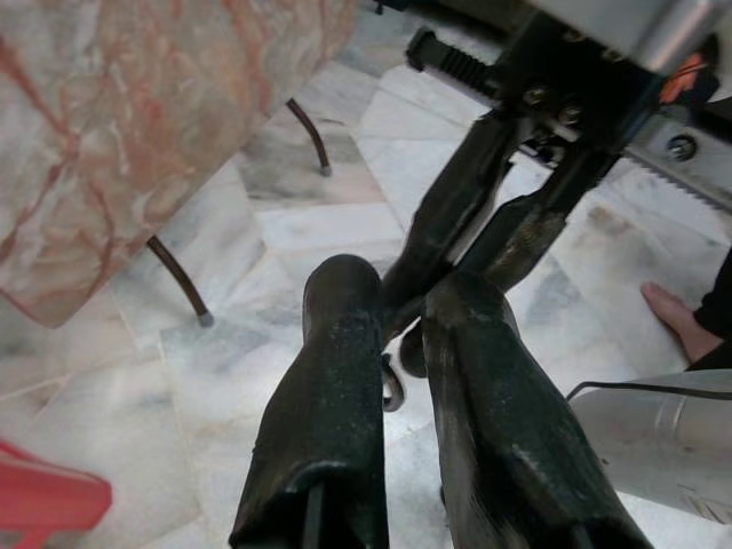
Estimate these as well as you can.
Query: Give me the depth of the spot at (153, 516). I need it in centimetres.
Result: about 71.9 centimetres
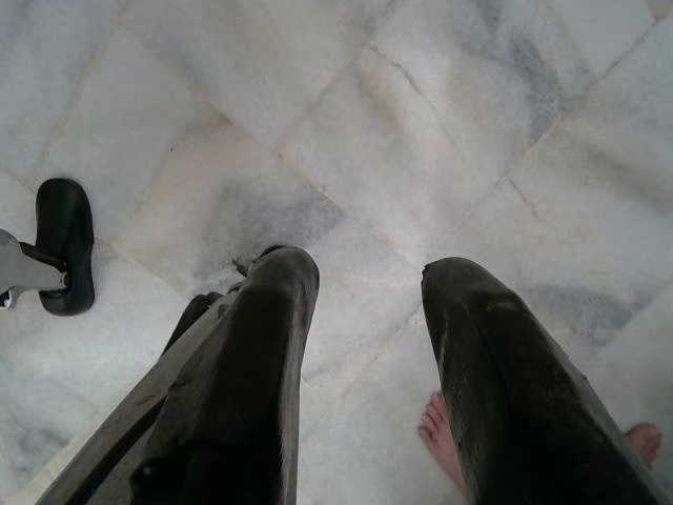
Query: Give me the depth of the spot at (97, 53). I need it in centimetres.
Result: about 58.9 centimetres
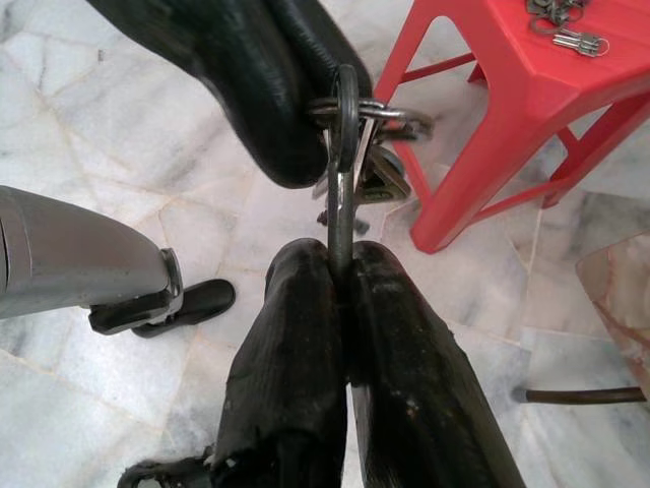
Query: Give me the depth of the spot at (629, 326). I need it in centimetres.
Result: about 54.3 centimetres
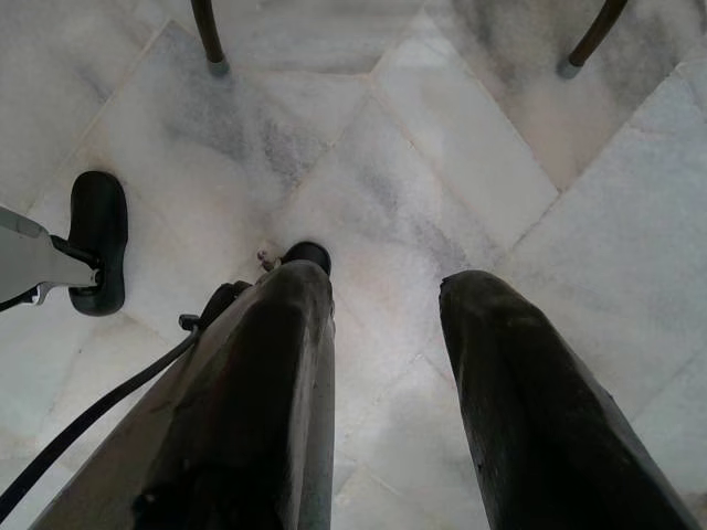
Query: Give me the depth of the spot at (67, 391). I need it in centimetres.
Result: about 65.8 centimetres
